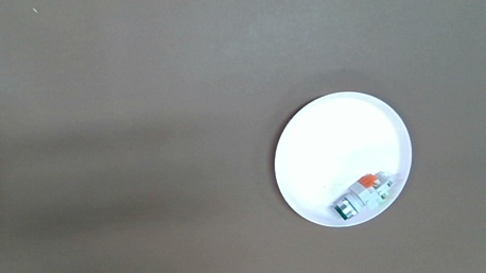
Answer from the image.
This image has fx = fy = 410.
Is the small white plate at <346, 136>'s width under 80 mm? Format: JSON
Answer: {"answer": false}
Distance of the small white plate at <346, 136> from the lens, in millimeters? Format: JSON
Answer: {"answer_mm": 553}
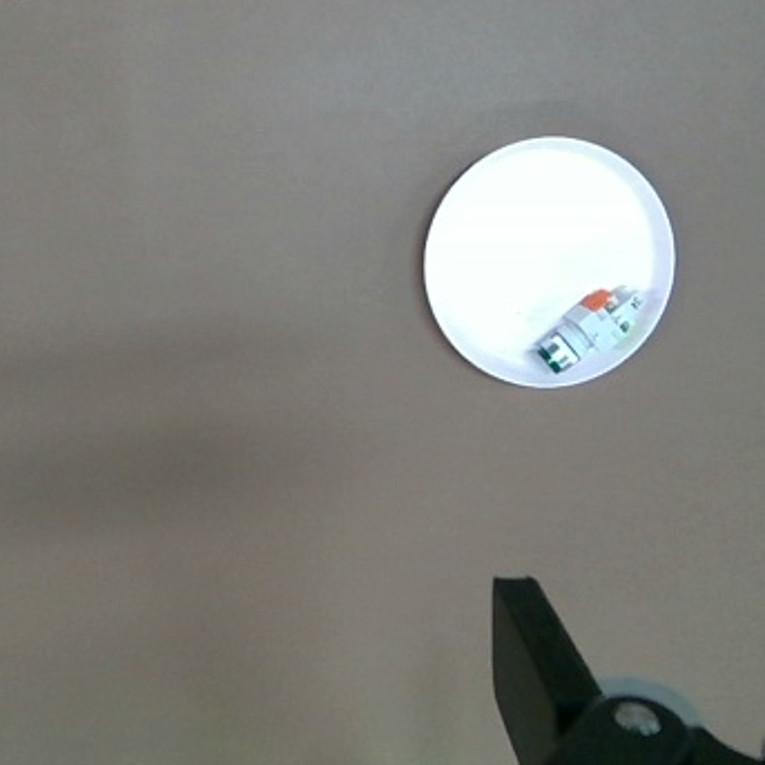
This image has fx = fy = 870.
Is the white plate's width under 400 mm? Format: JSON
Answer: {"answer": true}
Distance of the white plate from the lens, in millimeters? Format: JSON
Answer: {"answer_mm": 642}
